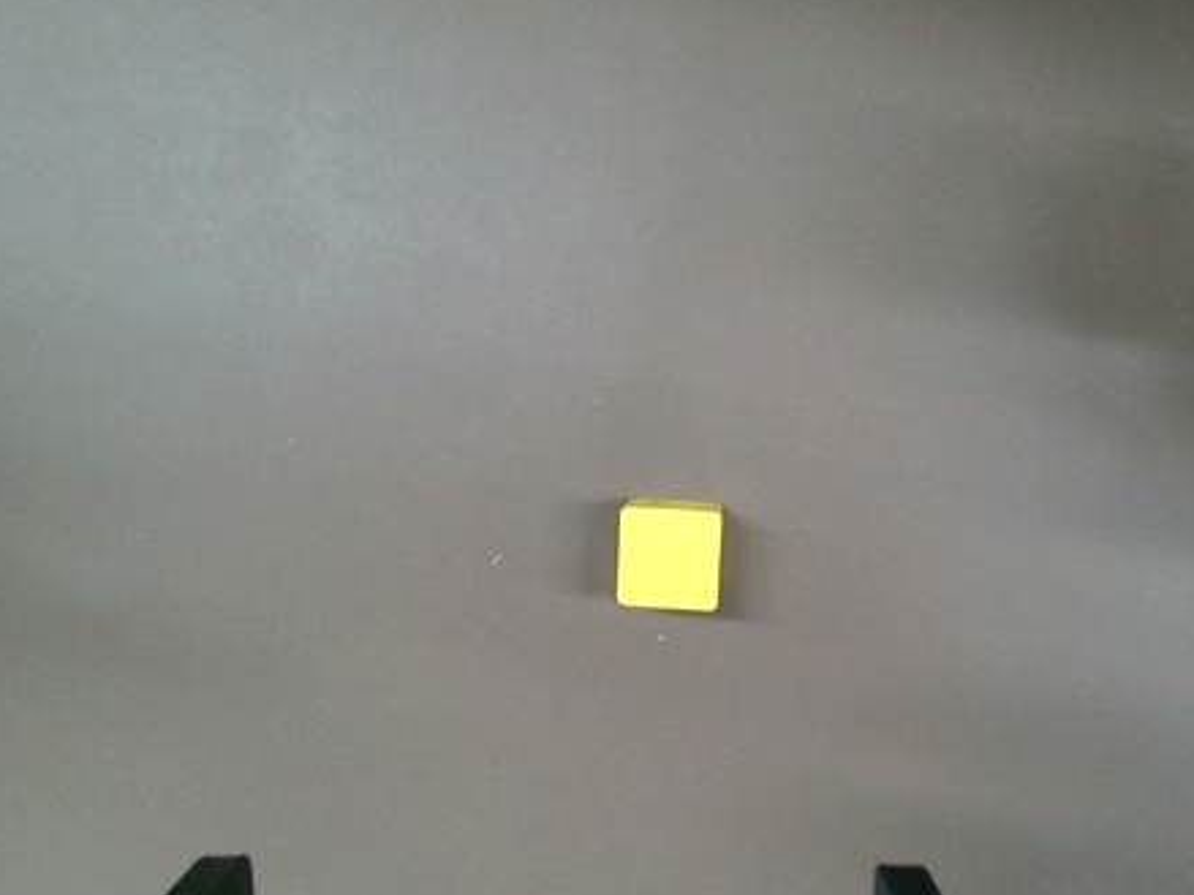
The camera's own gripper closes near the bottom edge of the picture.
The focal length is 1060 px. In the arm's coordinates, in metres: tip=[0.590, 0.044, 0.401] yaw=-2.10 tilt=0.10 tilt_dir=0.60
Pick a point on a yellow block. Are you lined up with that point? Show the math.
Yellow block: pixel (670, 537)
Going straight down, the gripper lands at: (681, 575)
Gap right in the image ≈ -0.005 m
Gap up in the image ≈ 0.019 m
Image right, in the arm's axes = (cos(yaw), sin(yaw)) = (cos(-2.10), sin(-2.10)) = (-0.505, -0.863)
Image up, in the arm's axes = (-sin(yaw), cos(yaw)) = (0.863, -0.505)
Move = gap right × image right + gap up × image up = -0.005 × (-0.505, -0.863) + 0.019 × (0.863, -0.505) = (0.019, -0.005) m
Goal = tip + move = (0.590, 0.044) + (0.019, -0.005) = (0.609, 0.039) m
Distance to move = √(0.019² + (-0.005)²) = 0.01965 m
Lined up (within 0.02 m)? 0.01965 < 0.02, so yes
